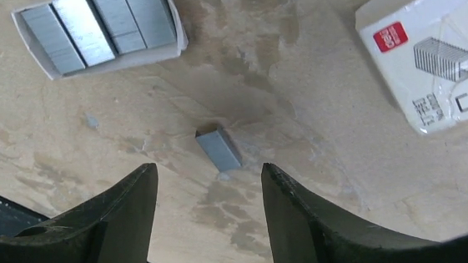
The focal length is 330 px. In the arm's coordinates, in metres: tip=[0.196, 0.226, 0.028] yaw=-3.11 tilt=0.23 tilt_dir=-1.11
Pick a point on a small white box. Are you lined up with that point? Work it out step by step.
Small white box: at (415, 27)
Spot straight below the gripper: (212, 148)
Error right in the picture ≈ 0.065 m
Error up in the picture ≈ 0.069 m
Picture right, in the arm's axes = (cos(yaw), sin(yaw)) = (cos(-3.11), sin(-3.11)) = (-1.000, -0.032)
Picture up, in the arm's axes = (-sin(yaw), cos(yaw)) = (0.032, -1.000)
Move = error right * picture right + error up * picture up = 0.065 * (-1.000, -0.032) + 0.069 * (0.032, -1.000) = (-0.063, -0.071) m
Target = tip + move = (0.196, 0.226) + (-0.063, -0.071) = (0.133, 0.155) m
Distance to move = sqrt((-0.063)^2 + (-0.071)^2) = 0.095 m
Lined up (within 0.02 m)? 0.095 >= 0.02, so no
